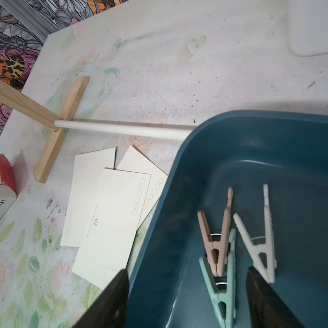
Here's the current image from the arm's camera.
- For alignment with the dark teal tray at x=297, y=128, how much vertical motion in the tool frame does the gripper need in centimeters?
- Up: 5.4 centimeters
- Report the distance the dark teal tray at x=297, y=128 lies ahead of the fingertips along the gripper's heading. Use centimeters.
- 7.1 centimeters
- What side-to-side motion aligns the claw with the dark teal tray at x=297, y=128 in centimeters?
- Right: 8.0 centimeters
